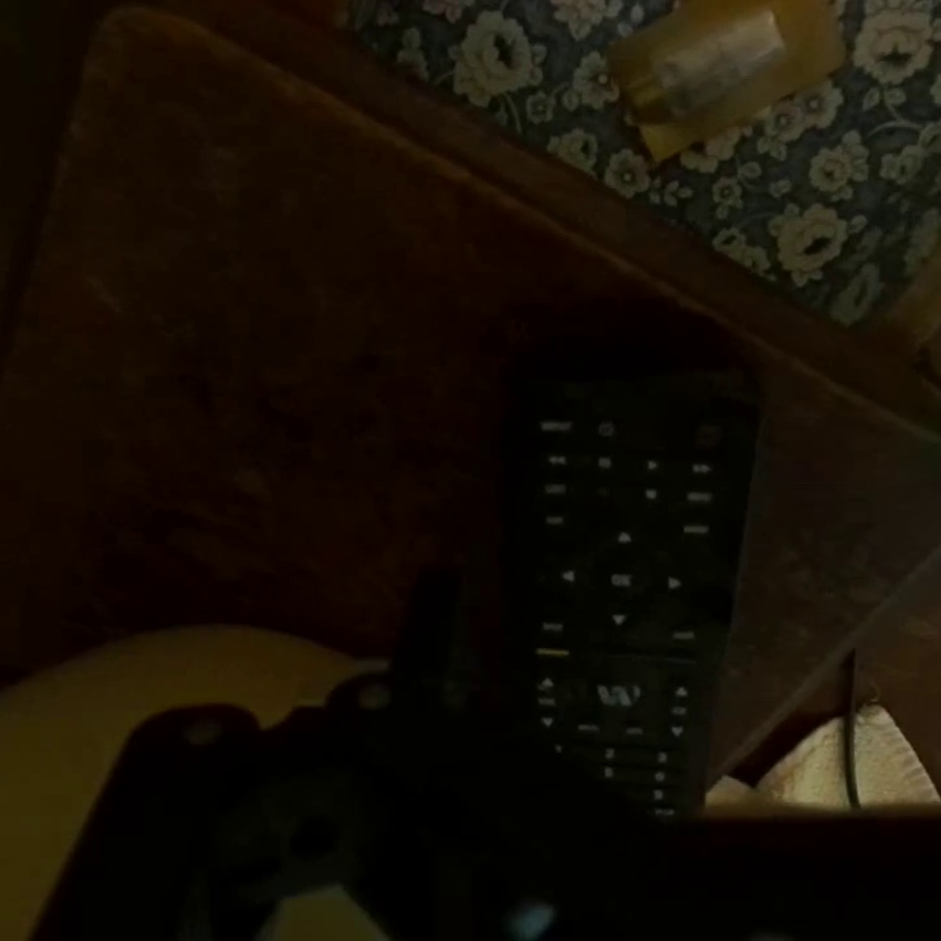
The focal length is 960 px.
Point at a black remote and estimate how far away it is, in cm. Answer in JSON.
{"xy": [631, 455], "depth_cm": 20.0}
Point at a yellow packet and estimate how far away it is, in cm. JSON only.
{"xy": [731, 54], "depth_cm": 25.6}
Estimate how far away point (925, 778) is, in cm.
44.4
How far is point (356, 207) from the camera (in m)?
0.205
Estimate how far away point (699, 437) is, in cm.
19.6
